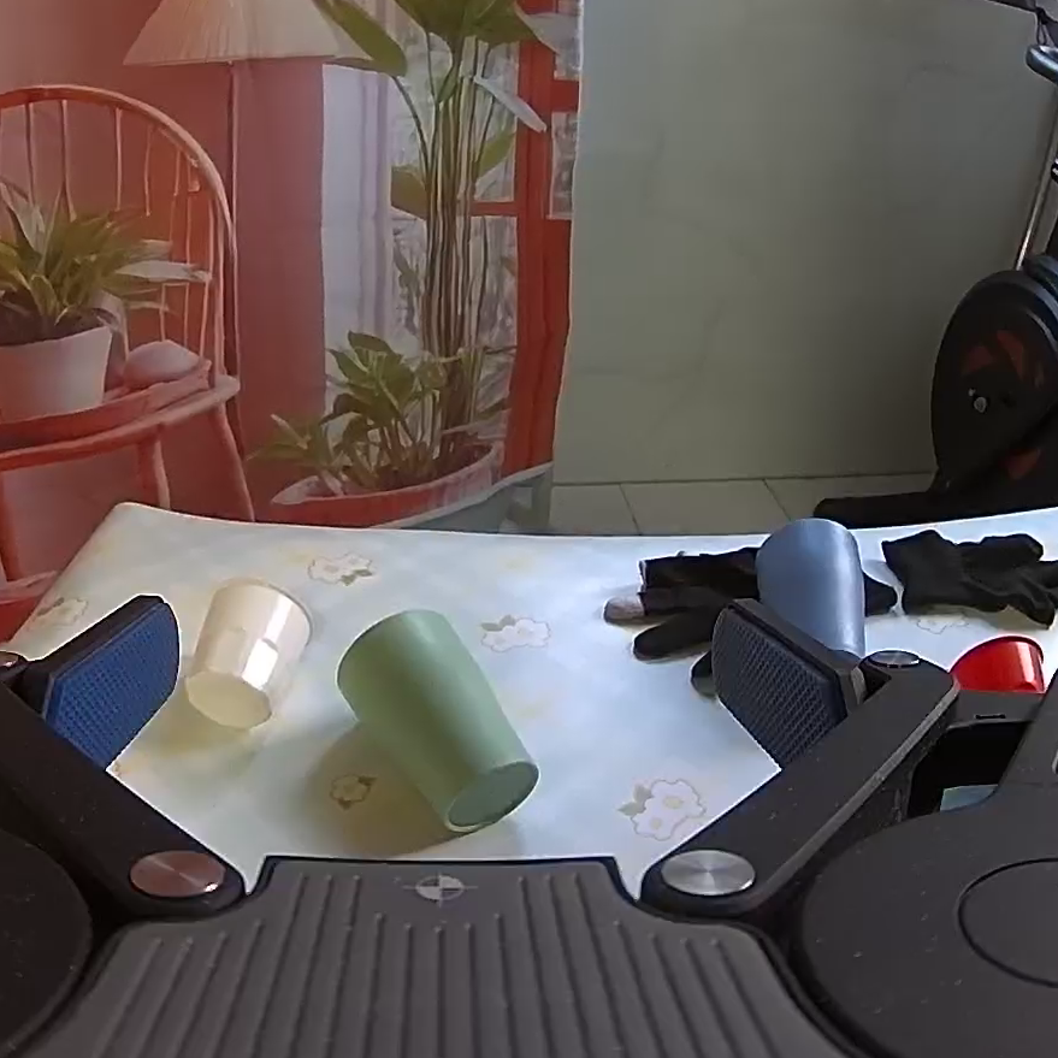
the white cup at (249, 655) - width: 5.3 cm
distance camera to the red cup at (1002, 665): 42.0 cm
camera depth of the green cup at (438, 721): 40.6 cm
